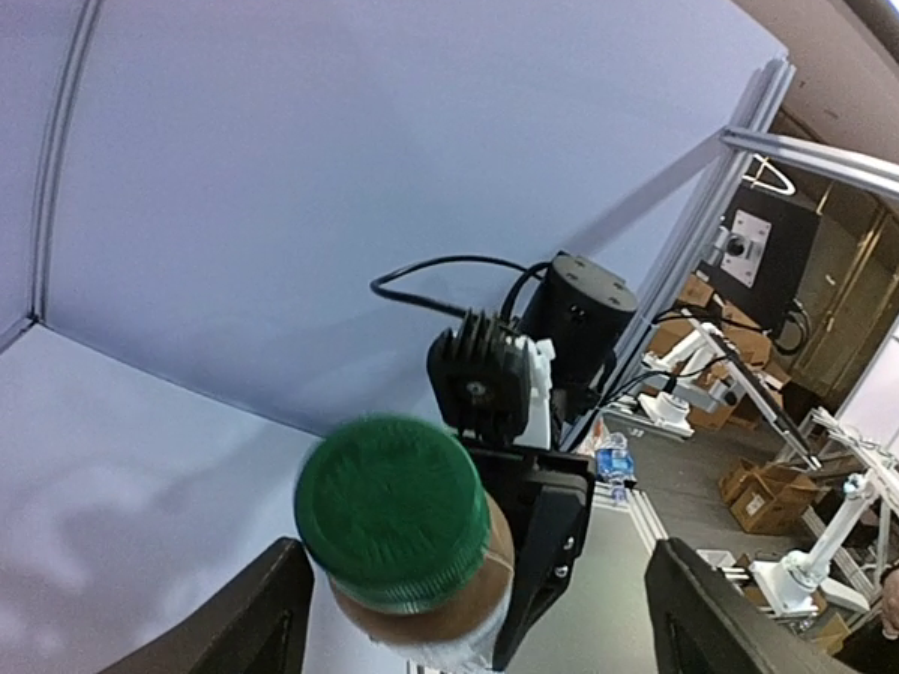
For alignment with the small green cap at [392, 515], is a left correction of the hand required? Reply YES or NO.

YES.

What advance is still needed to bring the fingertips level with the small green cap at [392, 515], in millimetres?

That'd be 5 mm.

